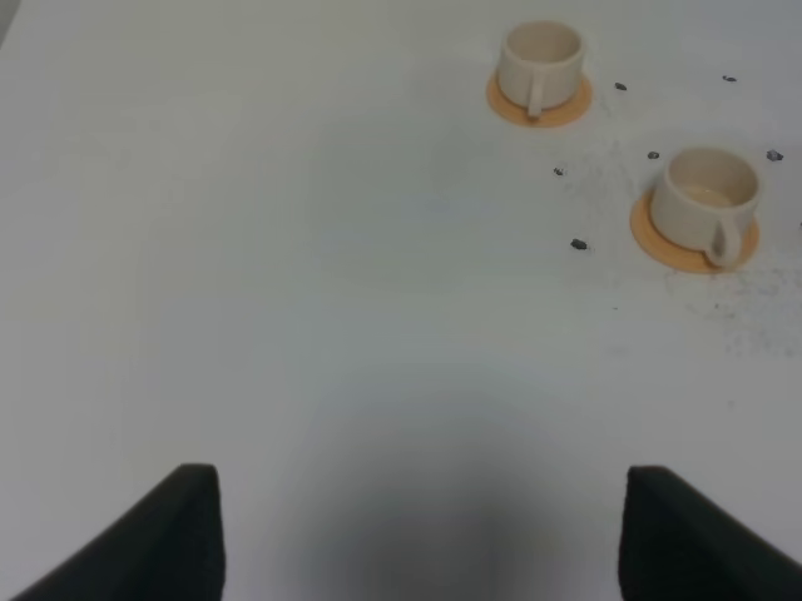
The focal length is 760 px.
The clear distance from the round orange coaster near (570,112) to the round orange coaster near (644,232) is 8 centimetres.
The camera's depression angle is 54°.
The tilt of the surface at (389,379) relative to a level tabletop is 0°.
